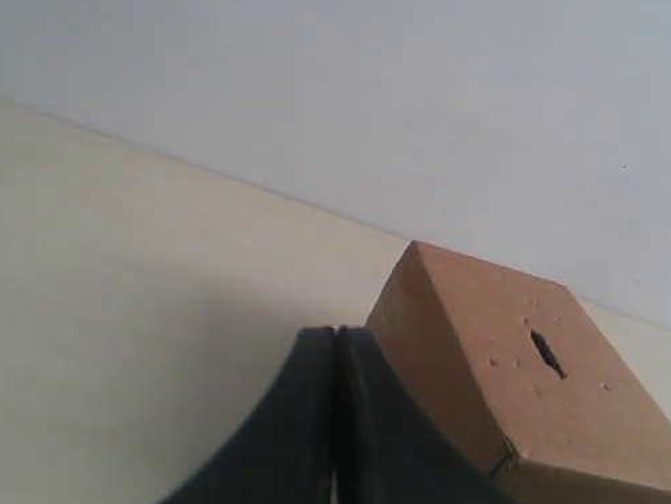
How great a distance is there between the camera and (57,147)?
0.60 meters

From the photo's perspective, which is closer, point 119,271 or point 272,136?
point 119,271

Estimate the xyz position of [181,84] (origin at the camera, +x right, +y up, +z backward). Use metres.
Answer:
(-0.150, 0.163, -0.636)

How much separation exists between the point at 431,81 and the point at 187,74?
0.780ft

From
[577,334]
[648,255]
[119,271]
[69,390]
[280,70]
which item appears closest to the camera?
[69,390]

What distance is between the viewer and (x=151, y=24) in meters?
0.60

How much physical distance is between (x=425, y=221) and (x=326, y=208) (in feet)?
0.36

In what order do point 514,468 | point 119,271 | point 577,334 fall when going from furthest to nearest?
point 119,271, point 577,334, point 514,468

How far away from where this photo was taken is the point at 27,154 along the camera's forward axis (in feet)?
1.86

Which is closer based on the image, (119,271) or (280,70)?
(119,271)

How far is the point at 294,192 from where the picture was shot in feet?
2.30

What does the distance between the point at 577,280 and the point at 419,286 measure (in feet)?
1.33

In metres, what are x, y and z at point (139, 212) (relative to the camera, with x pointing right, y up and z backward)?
(-0.166, 0.034, -0.561)

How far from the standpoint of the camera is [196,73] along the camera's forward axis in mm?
630

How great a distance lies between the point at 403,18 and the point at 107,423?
43.5 centimetres

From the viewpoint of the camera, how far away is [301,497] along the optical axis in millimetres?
69

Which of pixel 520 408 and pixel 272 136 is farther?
pixel 272 136

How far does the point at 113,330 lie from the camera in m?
0.43

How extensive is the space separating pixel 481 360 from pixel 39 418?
233 millimetres

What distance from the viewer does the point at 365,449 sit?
8.0 cm

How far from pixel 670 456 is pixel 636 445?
20mm

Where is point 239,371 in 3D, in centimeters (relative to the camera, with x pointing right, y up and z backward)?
(-6.3, -7.8, -44.3)

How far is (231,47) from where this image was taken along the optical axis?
2.028ft
